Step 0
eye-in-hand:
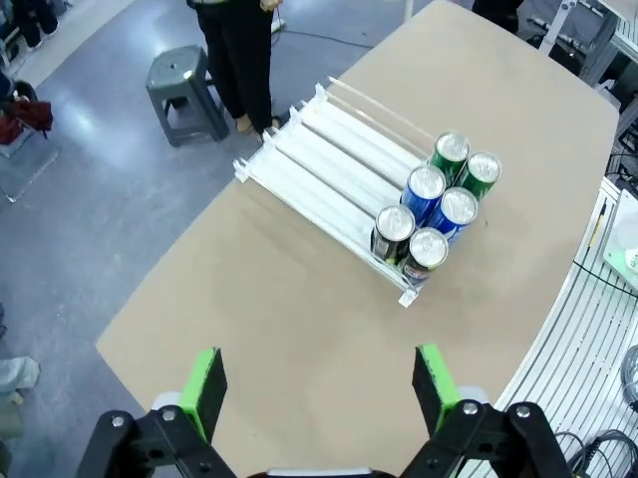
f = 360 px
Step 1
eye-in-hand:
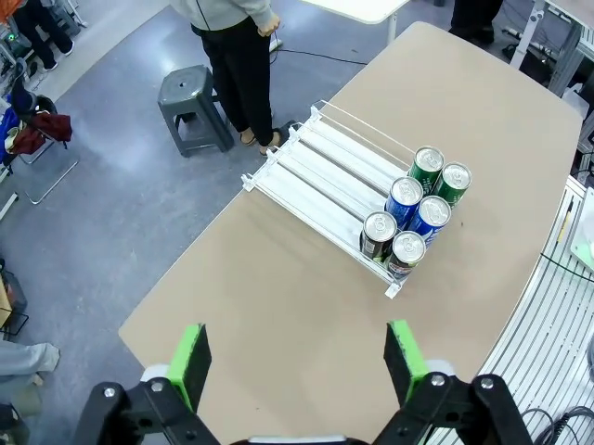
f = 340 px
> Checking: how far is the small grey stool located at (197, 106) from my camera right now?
It's 5.0 ft away.
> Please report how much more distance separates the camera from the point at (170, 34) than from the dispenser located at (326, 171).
Approximately 5.7 ft.
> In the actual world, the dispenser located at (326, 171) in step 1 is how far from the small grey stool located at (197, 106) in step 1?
3.7 ft or so.
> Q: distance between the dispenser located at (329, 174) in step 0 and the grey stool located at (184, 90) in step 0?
Estimated: 3.8 ft.
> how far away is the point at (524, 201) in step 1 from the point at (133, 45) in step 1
Close to 10.2 ft.
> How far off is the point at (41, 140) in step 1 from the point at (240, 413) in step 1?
About 7.0 ft apart.
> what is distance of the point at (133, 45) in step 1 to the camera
8.0 ft from the camera.
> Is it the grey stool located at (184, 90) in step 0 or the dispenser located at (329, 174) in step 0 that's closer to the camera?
The nearer one is the dispenser.
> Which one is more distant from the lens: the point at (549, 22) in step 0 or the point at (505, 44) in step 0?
The point at (549, 22) in step 0 sits farther back.
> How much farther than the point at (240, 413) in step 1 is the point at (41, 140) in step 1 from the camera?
It's 3.7 ft deeper.
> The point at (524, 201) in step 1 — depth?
Around 2.0 ft.
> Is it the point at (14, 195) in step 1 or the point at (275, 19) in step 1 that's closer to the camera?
The point at (275, 19) in step 1 is closer.
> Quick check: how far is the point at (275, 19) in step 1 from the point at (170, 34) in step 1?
Roughly 6.4 ft in a straight line.
